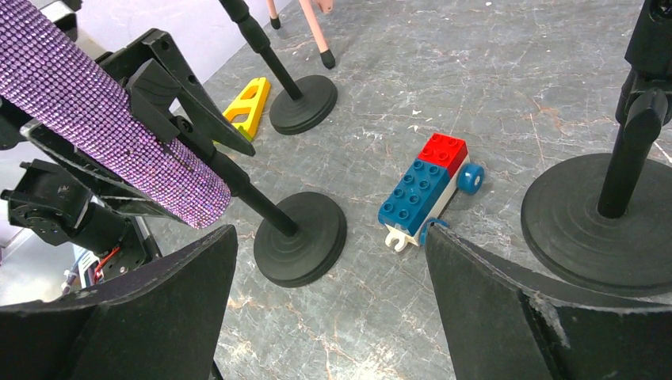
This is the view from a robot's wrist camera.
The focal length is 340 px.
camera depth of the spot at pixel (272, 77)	609 millimetres
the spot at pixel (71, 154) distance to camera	225 millimetres
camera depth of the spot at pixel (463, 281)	105 millimetres
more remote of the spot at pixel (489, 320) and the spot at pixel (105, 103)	the spot at pixel (105, 103)
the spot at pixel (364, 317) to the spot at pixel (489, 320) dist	225 millimetres
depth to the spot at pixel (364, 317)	300 millimetres
